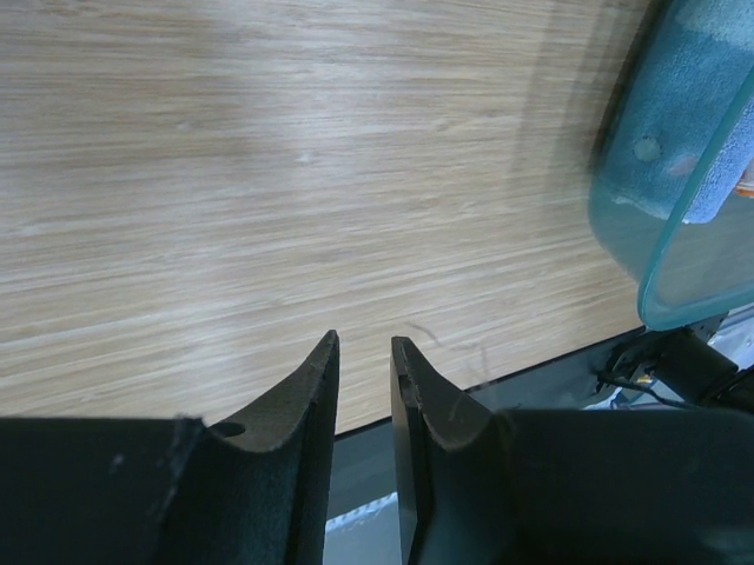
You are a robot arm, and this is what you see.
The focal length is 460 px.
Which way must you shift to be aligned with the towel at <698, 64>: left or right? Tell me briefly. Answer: Right, judging by the image.
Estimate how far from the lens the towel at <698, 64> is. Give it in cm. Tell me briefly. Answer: Maybe 21.4 cm.
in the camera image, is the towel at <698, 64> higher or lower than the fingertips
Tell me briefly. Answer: The towel at <698, 64> is higher in the camera image.
